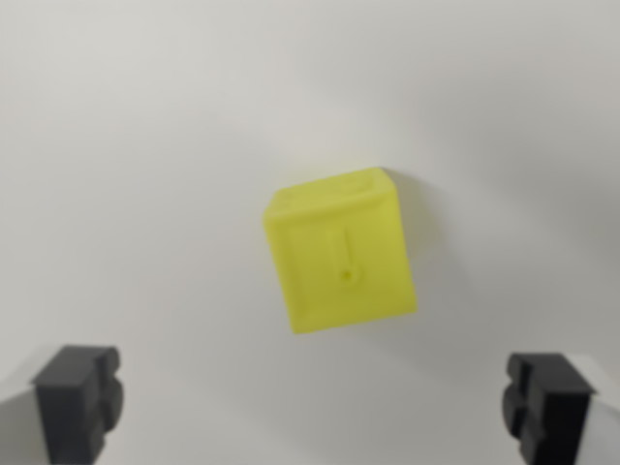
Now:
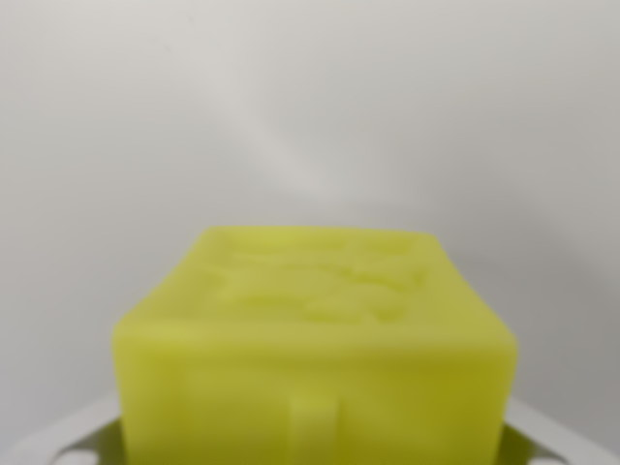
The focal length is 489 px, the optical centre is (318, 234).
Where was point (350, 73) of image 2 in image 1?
[328, 97]
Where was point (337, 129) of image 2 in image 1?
[329, 134]
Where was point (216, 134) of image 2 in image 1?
[255, 158]
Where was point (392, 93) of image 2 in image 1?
[358, 102]
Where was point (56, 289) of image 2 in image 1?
[179, 285]
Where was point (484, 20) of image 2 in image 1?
[403, 41]
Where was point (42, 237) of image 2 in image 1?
[163, 253]
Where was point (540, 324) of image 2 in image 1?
[501, 226]
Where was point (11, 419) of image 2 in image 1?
[167, 383]
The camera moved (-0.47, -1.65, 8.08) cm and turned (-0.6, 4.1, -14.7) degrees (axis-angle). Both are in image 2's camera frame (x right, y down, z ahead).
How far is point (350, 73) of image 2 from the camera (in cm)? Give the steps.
Match in image 1: (328, 97)
Lens distortion: small
With the camera's turn undone = (328, 97) rotated by (0.6, -4.1, 14.7) degrees = (329, 94)
Parallax in x = 329 - 350 = -21 px
Pixels from centre = 329 - 318 = 11 px
Depth = (focal length * move right - pixels from centre * move ahead) / parallax = (489 * (-0.47) - 11 * 8.08) / (-21) = (-229.83 - 88.88) / (-21) = -318.71 / (-21) = 15.2 cm
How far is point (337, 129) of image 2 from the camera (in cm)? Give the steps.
Match in image 1: (329, 134)
Lens distortion: small
With the camera's turn undone = (329, 134) rotated by (0.6, -4.1, 14.7) degrees = (320, 130)
Parallax in x = 320 - 337 = -17 px
Pixels from centre = 320 - 318 = 2 px
Depth = (focal length * move right - pixels from centre * move ahead) / parallax = (489 * (-0.47) - 2 * 8.08) / (-17) = (-229.83 - 16.16) / (-17) = -245.99 / (-17) = 14.5 cm
